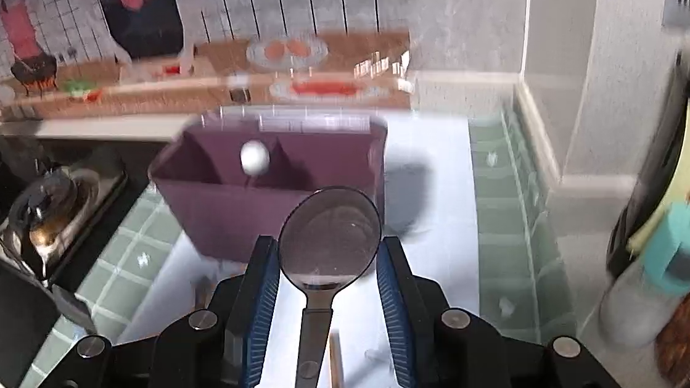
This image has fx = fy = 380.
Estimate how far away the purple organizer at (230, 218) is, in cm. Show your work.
Real size ≈ 19.5 cm
Edges: (169, 208), (387, 130)
Size in pixels = √((387 − 169)² + (208 − 130)²) = 232 px
Depth = focal length × real size ÷ size in pixels = 380 × 19.5 ÷ 232 = 31.9 cm
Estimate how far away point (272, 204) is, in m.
0.267
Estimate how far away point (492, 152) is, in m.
0.421
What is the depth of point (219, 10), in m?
0.488
